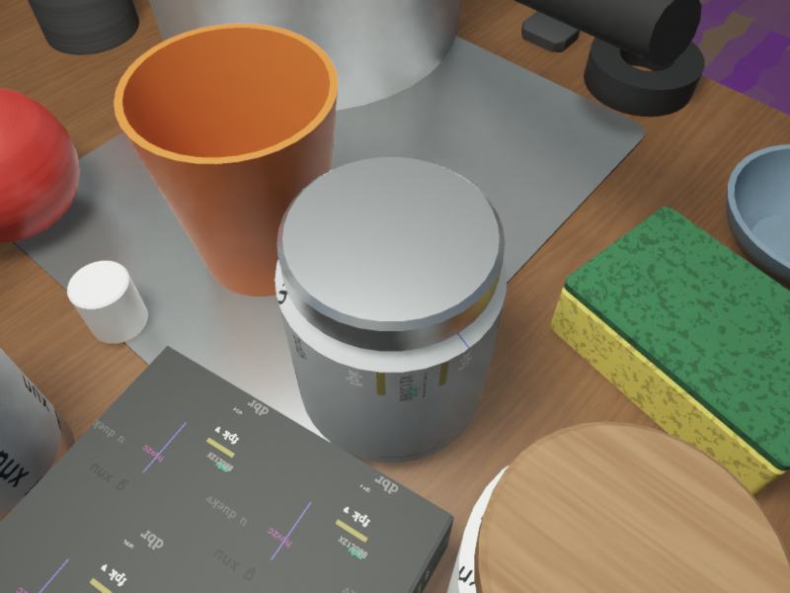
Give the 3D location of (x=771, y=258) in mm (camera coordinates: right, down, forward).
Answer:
(163, -16, 292)

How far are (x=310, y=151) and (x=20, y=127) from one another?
0.142 m

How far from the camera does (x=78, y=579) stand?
0.680ft

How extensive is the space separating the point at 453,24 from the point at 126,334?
0.268 metres

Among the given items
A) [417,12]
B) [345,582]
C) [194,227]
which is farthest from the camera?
[417,12]

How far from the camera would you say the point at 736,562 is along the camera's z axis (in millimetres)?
155

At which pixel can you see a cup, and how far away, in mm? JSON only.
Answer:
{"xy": [226, 117], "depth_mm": 304}

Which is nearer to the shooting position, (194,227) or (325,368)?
(325,368)

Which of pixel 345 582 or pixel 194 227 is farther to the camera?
pixel 194 227

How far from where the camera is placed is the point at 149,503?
0.221 m

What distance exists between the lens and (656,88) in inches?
14.90

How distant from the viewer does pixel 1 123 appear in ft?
0.952

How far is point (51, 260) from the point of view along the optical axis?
327 millimetres

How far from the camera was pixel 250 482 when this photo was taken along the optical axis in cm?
22.5

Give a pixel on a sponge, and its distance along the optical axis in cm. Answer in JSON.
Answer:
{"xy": [689, 341], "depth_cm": 26.0}

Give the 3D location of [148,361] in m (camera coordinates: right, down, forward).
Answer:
(-0.108, 0.028, 0.294)

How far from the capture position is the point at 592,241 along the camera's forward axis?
1.108 ft

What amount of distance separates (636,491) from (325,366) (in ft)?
0.320

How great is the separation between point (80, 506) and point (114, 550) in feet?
0.065
